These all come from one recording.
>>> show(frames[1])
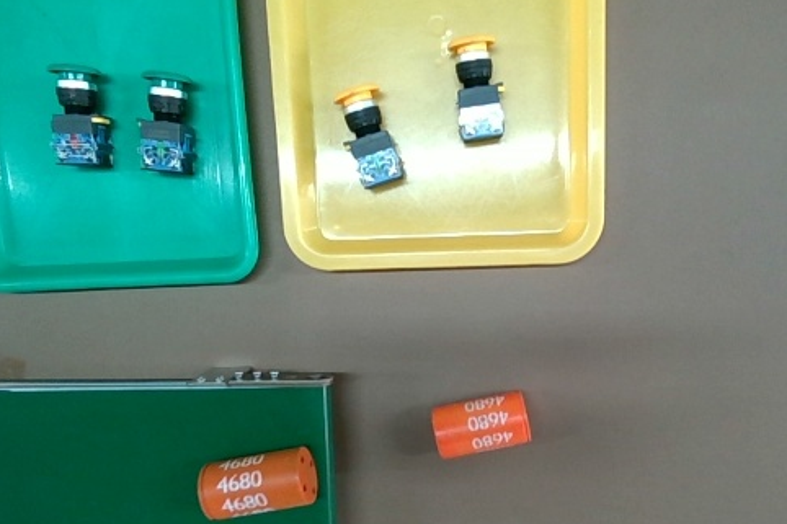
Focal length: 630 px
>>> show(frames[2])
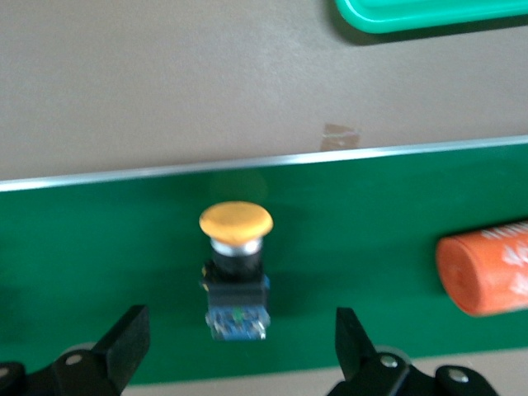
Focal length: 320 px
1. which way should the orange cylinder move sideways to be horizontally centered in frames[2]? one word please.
Left
